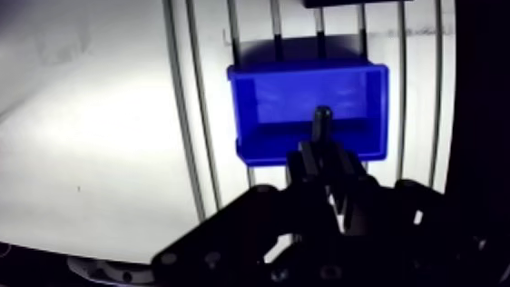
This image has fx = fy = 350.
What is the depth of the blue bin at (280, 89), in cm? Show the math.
True size ≈ 16.7 cm
Edges: (235, 115), (388, 107)
Size in pixels = √((388 − 235)² + (115 − 107)²) = 153 px
Distance = focal length × true size / size in pixels = 350 × 16.7 / 153 = 38.2 cm
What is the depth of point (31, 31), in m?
0.409
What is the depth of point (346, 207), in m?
0.140
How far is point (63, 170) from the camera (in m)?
0.475
